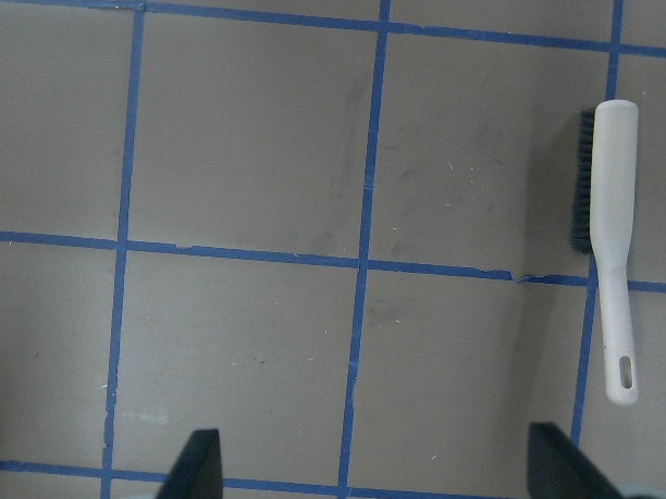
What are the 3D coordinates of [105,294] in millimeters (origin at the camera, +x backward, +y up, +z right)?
(-510, -45, -230)

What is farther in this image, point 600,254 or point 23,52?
point 23,52

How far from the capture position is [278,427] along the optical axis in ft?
1.700

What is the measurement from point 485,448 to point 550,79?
382mm

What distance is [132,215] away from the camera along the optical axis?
1.663 feet

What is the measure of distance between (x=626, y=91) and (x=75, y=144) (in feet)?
1.815

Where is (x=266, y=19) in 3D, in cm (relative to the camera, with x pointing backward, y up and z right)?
(-50.1, 22.8, -6.6)

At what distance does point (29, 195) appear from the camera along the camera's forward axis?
1.654ft

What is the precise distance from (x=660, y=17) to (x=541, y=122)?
15.7 centimetres

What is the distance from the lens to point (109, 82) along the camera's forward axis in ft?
1.643

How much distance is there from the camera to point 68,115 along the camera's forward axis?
1.645ft

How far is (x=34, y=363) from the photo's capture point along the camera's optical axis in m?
0.511

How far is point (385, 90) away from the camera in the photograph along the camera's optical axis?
1.659ft

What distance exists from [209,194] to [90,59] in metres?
0.176

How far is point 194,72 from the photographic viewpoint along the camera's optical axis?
0.502m

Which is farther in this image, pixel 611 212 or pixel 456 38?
pixel 456 38

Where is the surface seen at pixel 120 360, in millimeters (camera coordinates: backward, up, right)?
(-513, -113, -217)

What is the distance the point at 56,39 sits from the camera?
49.8cm

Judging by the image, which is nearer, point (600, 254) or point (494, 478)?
point (600, 254)

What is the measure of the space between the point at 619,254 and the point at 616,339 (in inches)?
3.04

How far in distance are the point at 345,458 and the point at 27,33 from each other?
1.748 ft
